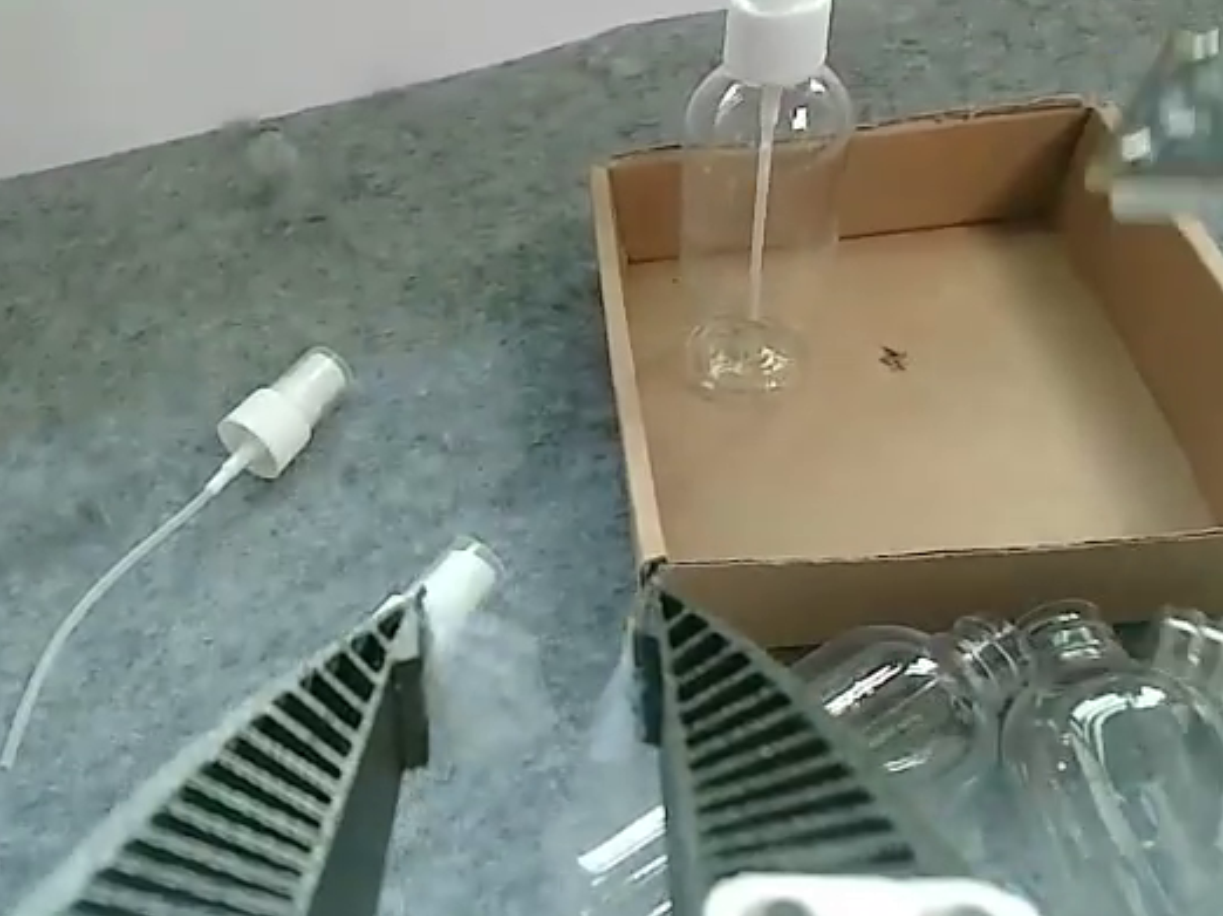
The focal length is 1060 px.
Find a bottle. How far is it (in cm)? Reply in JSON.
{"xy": [769, 122], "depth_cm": 24.9}
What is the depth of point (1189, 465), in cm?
27.5
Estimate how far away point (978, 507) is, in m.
0.278
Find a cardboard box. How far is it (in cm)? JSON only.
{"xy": [1043, 448], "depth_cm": 28.7}
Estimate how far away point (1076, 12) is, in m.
0.413
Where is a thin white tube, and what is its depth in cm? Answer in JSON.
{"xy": [237, 460], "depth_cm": 31.6}
